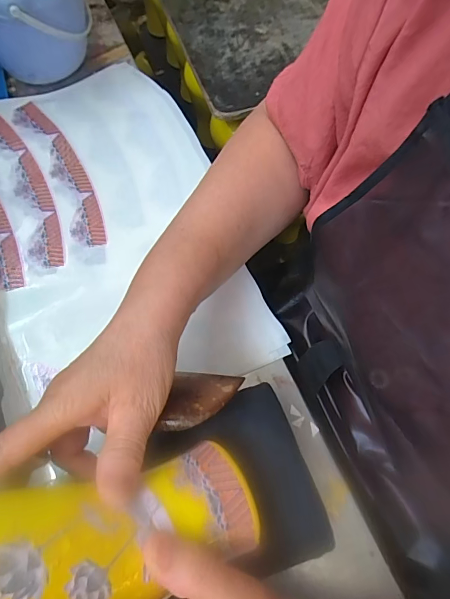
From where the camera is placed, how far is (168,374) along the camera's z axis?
0.758 feet

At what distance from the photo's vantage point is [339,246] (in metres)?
0.253

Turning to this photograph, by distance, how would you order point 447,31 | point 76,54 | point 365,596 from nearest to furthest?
point 447,31
point 365,596
point 76,54

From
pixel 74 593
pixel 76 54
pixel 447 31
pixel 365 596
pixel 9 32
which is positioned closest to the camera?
pixel 74 593

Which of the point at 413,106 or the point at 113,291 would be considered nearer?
the point at 413,106

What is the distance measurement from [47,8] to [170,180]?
0.194 metres

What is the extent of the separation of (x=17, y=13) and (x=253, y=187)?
288mm

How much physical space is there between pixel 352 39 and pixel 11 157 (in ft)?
1.193

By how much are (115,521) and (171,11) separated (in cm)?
71.5

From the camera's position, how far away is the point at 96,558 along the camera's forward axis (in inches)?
6.69

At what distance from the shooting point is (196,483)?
21.6 cm

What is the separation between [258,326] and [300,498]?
152 millimetres

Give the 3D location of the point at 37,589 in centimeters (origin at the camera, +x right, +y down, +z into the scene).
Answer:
(-7.7, 12.0, 15.1)

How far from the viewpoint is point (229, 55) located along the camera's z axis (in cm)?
62.1

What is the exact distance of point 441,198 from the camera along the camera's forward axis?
19.4 cm

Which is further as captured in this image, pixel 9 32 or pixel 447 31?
pixel 9 32

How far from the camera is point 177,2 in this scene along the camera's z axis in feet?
2.157

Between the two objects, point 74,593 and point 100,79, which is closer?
point 74,593

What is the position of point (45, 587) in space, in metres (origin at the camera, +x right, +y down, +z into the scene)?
(-0.075, 0.121, 0.153)

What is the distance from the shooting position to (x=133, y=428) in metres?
0.214

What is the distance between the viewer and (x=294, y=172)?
0.324m

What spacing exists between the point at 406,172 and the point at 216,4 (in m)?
0.622

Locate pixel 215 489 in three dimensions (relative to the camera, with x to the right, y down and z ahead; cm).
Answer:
(-0.6, 10.8, 21.5)
